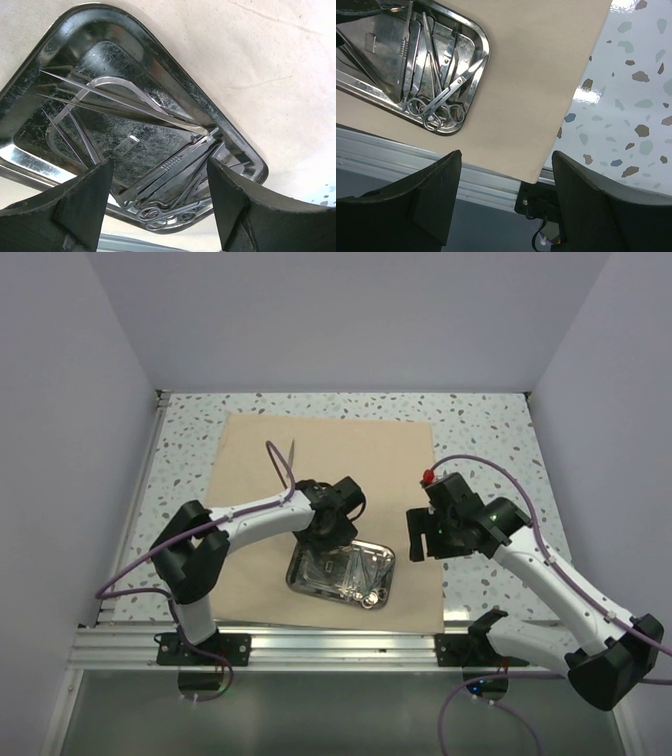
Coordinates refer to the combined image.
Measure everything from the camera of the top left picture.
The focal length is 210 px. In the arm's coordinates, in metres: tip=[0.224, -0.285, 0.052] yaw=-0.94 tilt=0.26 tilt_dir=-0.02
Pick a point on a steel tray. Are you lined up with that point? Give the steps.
Steel tray: at (32, 157)
Where the gripper would land: (155, 132)
Error right in the picture ≈ -0.104 m
Error up in the picture ≈ -0.015 m
Picture right, in the arm's axes = (cos(yaw), sin(yaw)) = (cos(-0.94), sin(-0.94)) = (0.590, -0.808)
Picture up, in the arm's axes = (-sin(yaw), cos(yaw)) = (0.808, 0.590)
Move = error right × picture right + error up × picture up = -0.104 × (0.590, -0.808) + (-0.015) × (0.808, 0.590) = (-0.073, 0.075) m
Target = tip + move = (0.224, -0.285) + (-0.073, 0.075) = (0.151, -0.210) m
Length of the move = √((-0.073)² + 0.075²) = 0.105 m
Lined up (within 0.02 m)? 0.105 ≥ 0.02, so no
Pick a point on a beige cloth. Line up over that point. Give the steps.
Beige cloth: at (236, 63)
Where the gripper would land: (155, 132)
Error right in the picture ≈ 0.063 m
Error up in the picture ≈ 0.056 m
Picture right, in the arm's axes = (cos(yaw), sin(yaw)) = (cos(-0.94), sin(-0.94)) = (0.590, -0.808)
Picture up, in the arm's axes = (-sin(yaw), cos(yaw)) = (0.808, 0.590)
Move = error right × picture right + error up × picture up = 0.063 × (0.590, -0.808) + 0.056 × (0.808, 0.590) = (0.082, -0.018) m
Target = tip + move = (0.224, -0.285) + (0.082, -0.018) = (0.306, -0.303) m
Length of the move = √(0.082² + (-0.018)²) = 0.084 m
Already lined up (within 0.02 m)? 0.084 ≥ 0.02, so no
